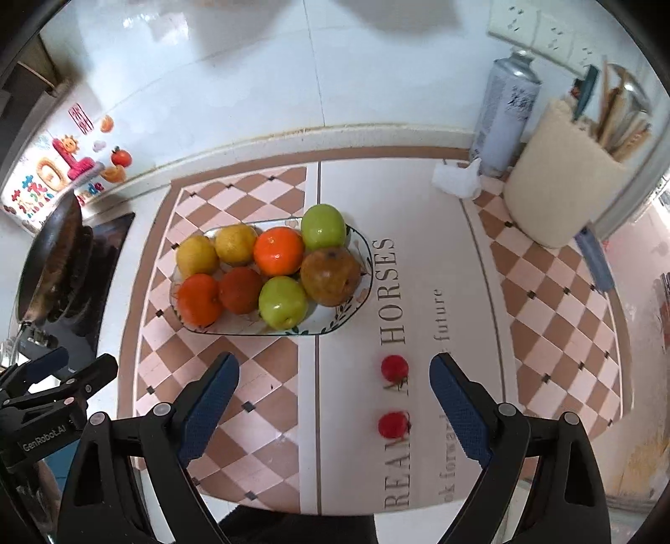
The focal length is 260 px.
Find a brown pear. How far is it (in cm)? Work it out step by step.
Position in the image: (329, 273)
Edges: (310, 253), (349, 296)
Apparent size = √((349 - 310)² + (296 - 253)²) = 58 px
Physical size ≈ 6.1 cm
Depth = focal length · physical size / apparent size = 260 · 6.1 / 58 = 27.3 cm
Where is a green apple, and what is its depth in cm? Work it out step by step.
Position in the image: (282, 301)
Edges: (281, 276), (284, 329)
Apparent size = √((284 - 281)² + (329 - 276)²) = 53 px
Physical size ≈ 5.7 cm
Depth = focal length · physical size / apparent size = 260 · 5.7 / 53 = 28.0 cm
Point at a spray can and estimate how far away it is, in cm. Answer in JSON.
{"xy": [503, 108], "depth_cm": 25.5}
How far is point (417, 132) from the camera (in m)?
0.393
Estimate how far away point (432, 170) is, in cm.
39.3
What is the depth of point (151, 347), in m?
0.313
